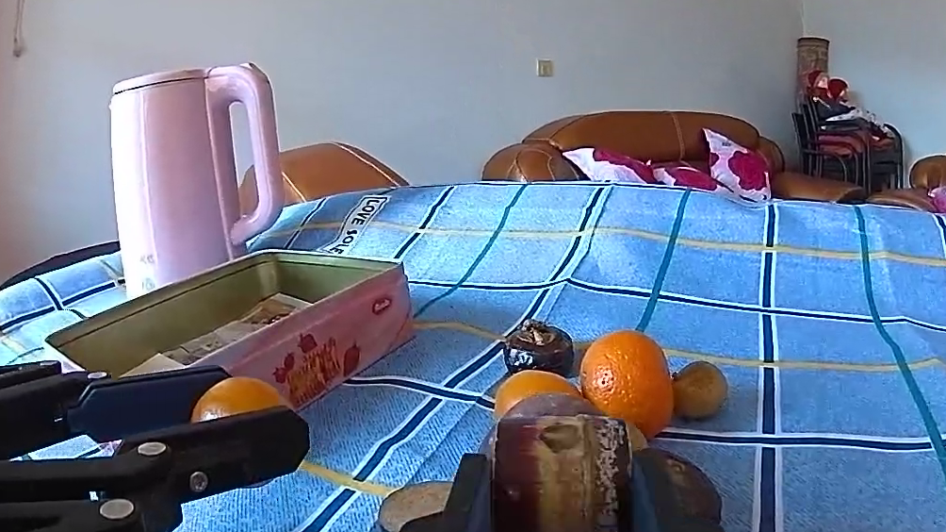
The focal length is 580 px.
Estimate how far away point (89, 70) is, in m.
1.563
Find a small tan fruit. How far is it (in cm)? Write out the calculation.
Location: (698, 384)
Edges: (701, 361), (701, 419)
Span in pixels = 419 − 361 = 58 px
True span ≈ 2.6 cm
Depth = focal length × true span / span in pixels = 580 × 2.6 / 58 = 26.0 cm
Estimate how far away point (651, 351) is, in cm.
23.6
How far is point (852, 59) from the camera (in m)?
3.719
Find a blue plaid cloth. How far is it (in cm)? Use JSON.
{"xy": [897, 447], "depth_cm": 21.6}
